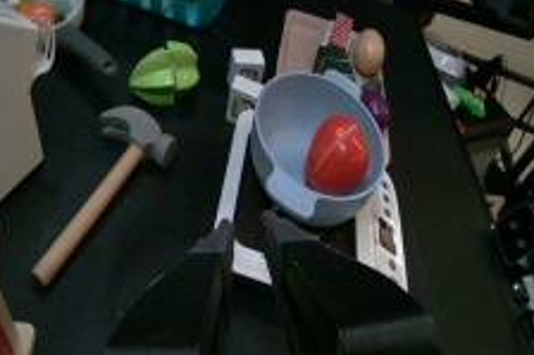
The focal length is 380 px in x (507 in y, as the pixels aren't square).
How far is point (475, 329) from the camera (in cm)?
36.9
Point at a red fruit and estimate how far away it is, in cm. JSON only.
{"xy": [339, 153], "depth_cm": 32.3}
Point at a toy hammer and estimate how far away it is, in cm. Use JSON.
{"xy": [144, 136], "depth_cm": 36.2}
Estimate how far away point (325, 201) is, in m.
0.285
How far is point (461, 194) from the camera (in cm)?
46.7
